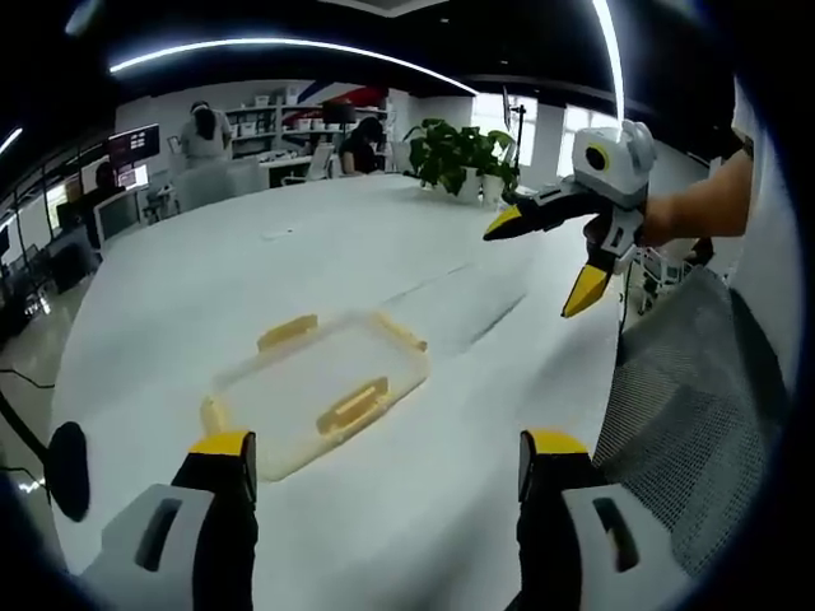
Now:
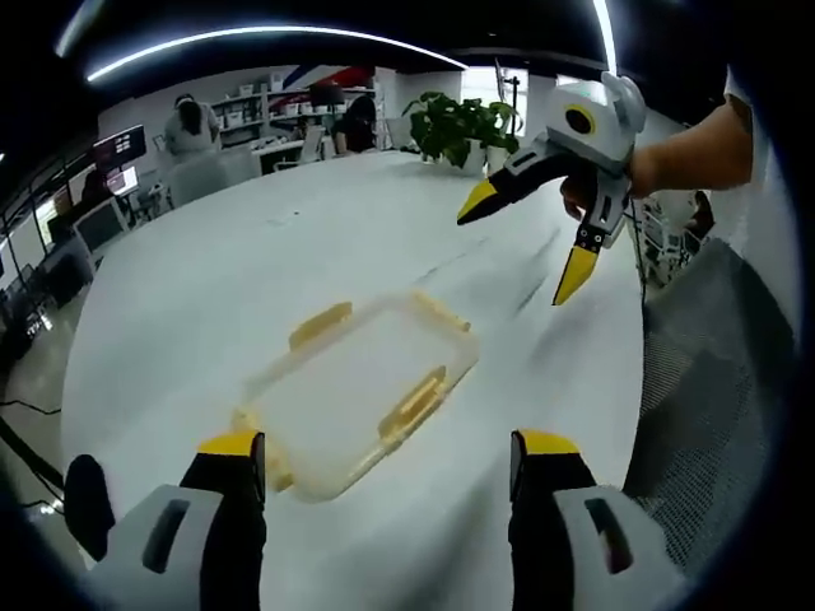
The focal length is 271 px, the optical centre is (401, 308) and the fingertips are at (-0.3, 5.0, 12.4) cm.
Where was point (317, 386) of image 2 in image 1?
[277, 385]
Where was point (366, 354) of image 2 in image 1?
[325, 362]
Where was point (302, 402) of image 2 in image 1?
[262, 398]
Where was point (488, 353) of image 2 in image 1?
[440, 371]
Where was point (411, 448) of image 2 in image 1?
[352, 449]
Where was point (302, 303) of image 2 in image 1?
[280, 312]
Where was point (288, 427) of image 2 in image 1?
[249, 417]
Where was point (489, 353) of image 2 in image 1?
[442, 372]
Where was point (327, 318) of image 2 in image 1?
[293, 328]
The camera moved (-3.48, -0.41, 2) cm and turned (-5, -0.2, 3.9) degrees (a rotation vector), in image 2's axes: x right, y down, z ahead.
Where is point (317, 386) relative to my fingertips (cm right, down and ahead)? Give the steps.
In image 1: (277, 385)
Lens distortion: too large to triangulate
Depth ≈ 18.8 cm
Right of the camera ≈ -6.2 cm
Down from the camera ≈ 5.8 cm
From the fingertips = (right, down, depth) − fingertips = (-6.2, 5.8, 18.8) − (-0.3, 5.0, 12.4) = (-5.9, 0.8, 6.4) cm
Is that point where the fingertips would close? no
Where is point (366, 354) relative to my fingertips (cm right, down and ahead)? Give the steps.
In image 1: (325, 362)
Lens distortion: small
Without the rotation = (325, 362) rotated by (5, 0.2, -3.9) degrees = (330, 343)
Disparity in x = 330 − 366 = -36 px
Pixels from centre = 330 − 401 = -71 px
Depth = (focal length × move right − pixels from centre × move ahead) / disparity = (271 × (-3.48) − (-71) × 2) / (-36) = (-943.08 − (-142)) / (-36) = -801.08 / (-36) = 22.3 cm
Right of the camera = (x − centre x) × depth / focal length = (366 − 401) × 22.3 / 271 = -2.9 cm
Down from the camera = (y − centre y) × depth / focal length = (354 − 308) × 22.3 / 271 = 3.8 cm
From the fingertips = (right, down, depth) − fingertips = (-2.9, 3.8, 22.3) − (-0.3, 5.0, 12.4) = (-2.6, -1.2, 9.9) cm
Is that point where the fingertips would close? no
